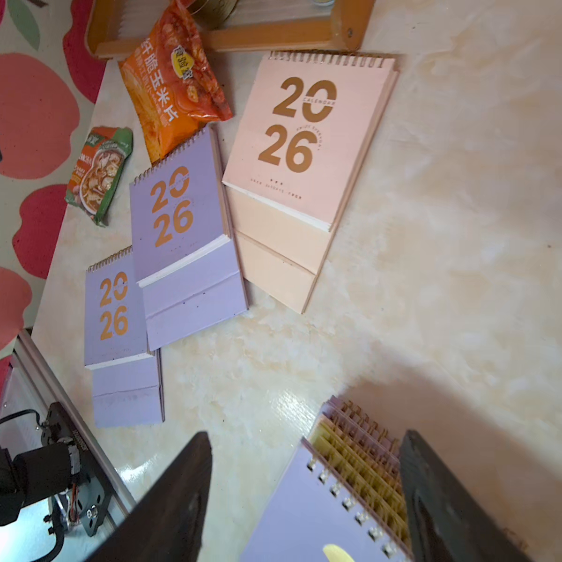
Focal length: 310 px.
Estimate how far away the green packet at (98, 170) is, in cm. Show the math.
Real size ≈ 13.6 cm
Endpoints: (84, 210), (114, 127)
Size in the image = √((114 - 84)² + (210 - 127)²) = 88 px
Depth = focal length · real size / size in the image = 310 · 13.6 / 88 = 47.9 cm
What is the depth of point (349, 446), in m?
0.206
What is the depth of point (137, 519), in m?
0.066
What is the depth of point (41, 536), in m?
0.495
